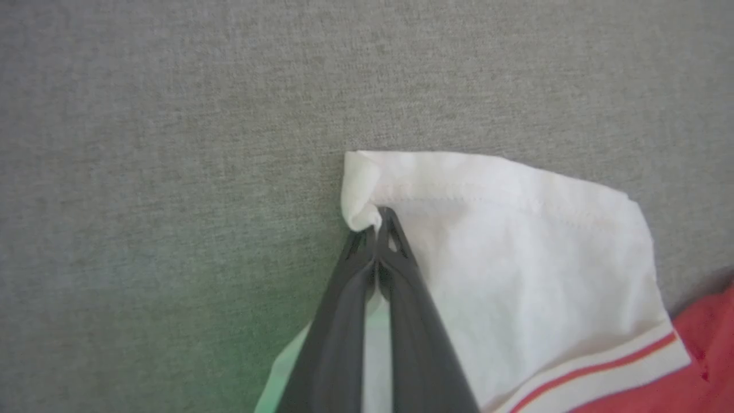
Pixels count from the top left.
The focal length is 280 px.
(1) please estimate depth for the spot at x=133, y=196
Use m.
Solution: 0.08
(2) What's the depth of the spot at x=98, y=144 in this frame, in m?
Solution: 0.08
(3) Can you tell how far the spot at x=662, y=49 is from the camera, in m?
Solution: 0.11
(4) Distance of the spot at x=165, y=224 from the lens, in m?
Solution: 0.08
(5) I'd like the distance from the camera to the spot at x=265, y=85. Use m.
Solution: 0.09
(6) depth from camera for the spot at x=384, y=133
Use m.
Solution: 0.09
